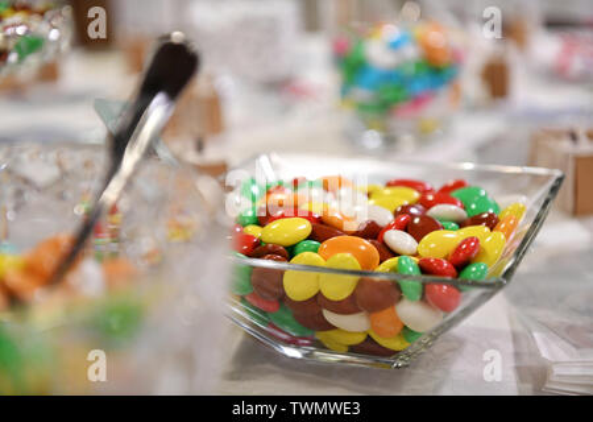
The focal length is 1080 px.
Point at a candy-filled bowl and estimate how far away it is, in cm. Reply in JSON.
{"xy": [374, 249], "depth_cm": 44.3}
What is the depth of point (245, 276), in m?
0.432
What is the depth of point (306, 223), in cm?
46.4
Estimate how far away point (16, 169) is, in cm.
53.7
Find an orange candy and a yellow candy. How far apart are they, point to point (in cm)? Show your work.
Orange candy: at (352, 248), depth ≈ 44.1 cm
Yellow candy: at (303, 278), depth ≈ 42.0 cm
Gap in the image plane ≈ 2.3 cm
Depth gap = 44.1 - 42.0 = 2.1 cm
Straight-line distance = √(gap in the image plane² + depth gap²) = √(2.3² + 2.1²) = 3.1 cm
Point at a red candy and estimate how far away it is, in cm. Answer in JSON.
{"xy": [413, 185], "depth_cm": 53.5}
